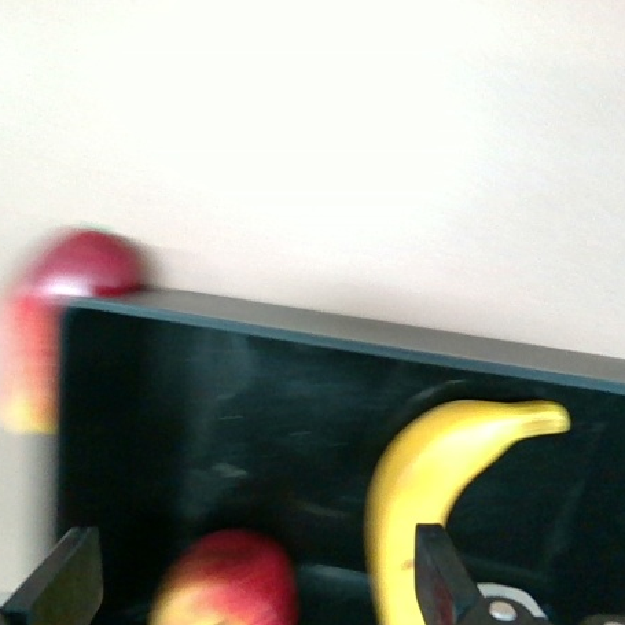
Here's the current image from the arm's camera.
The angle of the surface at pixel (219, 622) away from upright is 70 degrees.
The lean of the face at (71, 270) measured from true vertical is 66 degrees.
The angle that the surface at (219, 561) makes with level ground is 78 degrees.
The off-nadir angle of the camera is 12 degrees.
